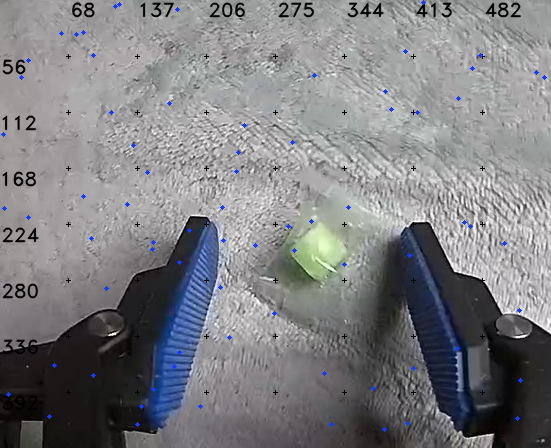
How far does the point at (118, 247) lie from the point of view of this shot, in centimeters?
14.1
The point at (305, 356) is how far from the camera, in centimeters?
12.7
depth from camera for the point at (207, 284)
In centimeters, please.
11.9
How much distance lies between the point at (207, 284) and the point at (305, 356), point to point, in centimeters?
3.2
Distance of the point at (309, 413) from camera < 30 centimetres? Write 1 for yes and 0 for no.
1
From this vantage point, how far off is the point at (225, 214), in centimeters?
13.7
